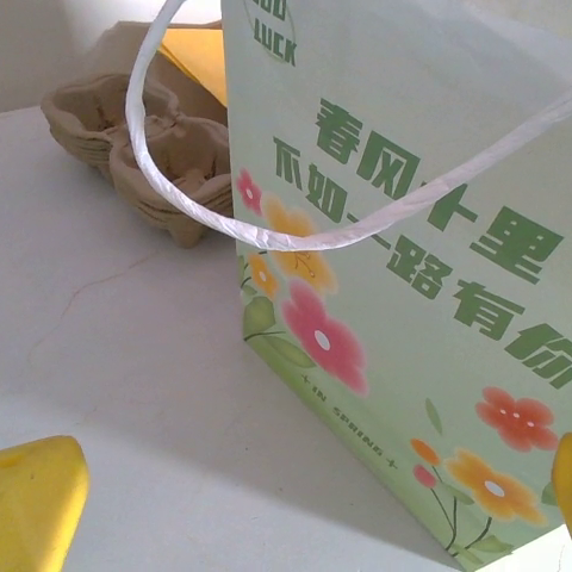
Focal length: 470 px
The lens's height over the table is 29.4 cm.
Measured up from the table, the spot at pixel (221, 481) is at 0.0 cm.
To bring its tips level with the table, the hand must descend 20.1 cm.
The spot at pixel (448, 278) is 18.7 cm above the table.
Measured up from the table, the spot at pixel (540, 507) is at 11.0 cm.
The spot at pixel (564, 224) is 22.5 cm above the table.
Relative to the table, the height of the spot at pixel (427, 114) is 23.3 cm.
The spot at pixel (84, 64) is 2.6 cm above the table.
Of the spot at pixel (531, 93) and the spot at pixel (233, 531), the spot at pixel (233, 531) is lower.
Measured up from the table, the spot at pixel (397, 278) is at 17.2 cm.
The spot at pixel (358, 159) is 20.8 cm above the table.
